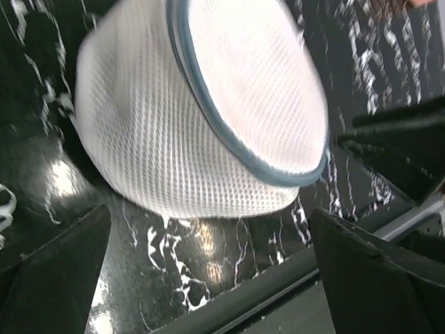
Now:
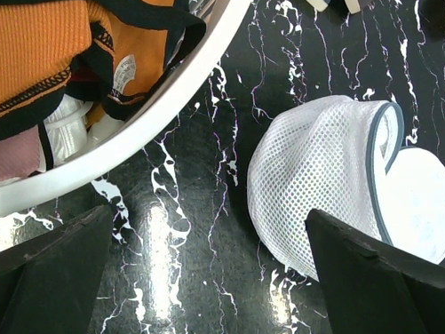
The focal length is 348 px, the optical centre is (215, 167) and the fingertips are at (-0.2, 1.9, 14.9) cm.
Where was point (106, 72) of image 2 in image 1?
out of view
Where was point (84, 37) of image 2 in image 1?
out of view
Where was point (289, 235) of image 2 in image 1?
[156, 181]
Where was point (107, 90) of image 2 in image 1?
out of view
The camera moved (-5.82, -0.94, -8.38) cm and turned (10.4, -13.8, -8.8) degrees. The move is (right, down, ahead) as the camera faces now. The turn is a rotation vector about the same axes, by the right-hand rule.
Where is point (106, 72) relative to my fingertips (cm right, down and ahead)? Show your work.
Same point in image 1: out of view, so can't triangulate
Estimated depth: about 16.2 cm
Right of the camera = (x - centre x) * depth / focal length = (106 - 215) * 16.2 / 348 = -5.1 cm
Down from the camera = (y - centre y) * depth / focal length = (72 - 167) * 16.2 / 348 = -4.4 cm
Offset = (right, down, depth) - fingertips = (-5.1, -4.4, 16.2) - (-0.2, 1.9, 14.9) = (-4.9, -6.3, 1.3) cm
Would the fingertips close on that exact spot? no
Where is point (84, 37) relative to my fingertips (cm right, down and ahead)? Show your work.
Same point in image 1: out of view, so can't triangulate
Estimated depth: about 13.2 cm
Right of the camera = (x - centre x) * depth / focal length = (84 - 215) * 13.2 / 348 = -5.0 cm
Down from the camera = (y - centre y) * depth / focal length = (37 - 167) * 13.2 / 348 = -4.9 cm
Offset = (right, down, depth) - fingertips = (-5.0, -4.9, 13.2) - (-0.2, 1.9, 14.9) = (-4.8, -6.8, -1.7) cm
Would the fingertips close on that exact spot? no
